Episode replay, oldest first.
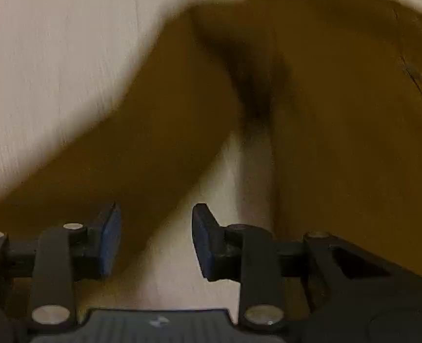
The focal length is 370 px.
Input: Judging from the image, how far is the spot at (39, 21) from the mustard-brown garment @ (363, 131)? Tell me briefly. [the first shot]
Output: About 28.0 cm apart.
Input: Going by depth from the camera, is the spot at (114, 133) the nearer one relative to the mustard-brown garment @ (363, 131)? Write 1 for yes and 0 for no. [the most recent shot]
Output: 1
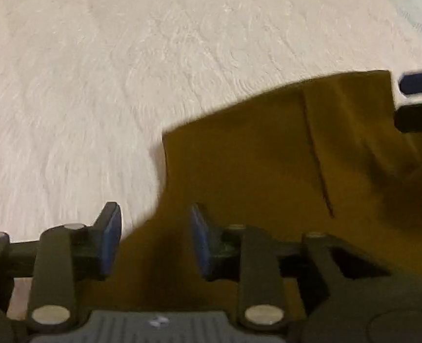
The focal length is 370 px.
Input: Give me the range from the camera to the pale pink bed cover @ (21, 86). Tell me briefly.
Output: 20.2 cm from the camera.
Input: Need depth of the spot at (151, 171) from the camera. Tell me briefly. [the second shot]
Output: Approximately 20.7 cm.
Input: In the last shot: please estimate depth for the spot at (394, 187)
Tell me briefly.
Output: 23.7 cm from the camera.
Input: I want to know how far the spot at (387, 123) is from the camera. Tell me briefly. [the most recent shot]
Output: 25.0 cm from the camera.
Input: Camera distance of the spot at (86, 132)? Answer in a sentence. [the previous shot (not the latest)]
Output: It's roughly 23.0 cm from the lens.
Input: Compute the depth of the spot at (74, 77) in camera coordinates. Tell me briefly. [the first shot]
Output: 24.5 cm from the camera.
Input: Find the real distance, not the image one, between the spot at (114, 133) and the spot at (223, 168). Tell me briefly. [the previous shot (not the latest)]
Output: About 7.7 cm, straight-line.
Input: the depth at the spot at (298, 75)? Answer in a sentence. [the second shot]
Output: I'd say 27.9 cm.
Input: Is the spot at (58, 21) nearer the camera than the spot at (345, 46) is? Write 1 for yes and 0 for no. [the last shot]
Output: 1
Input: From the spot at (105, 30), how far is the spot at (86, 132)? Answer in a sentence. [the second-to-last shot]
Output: My estimate is 9.7 cm.
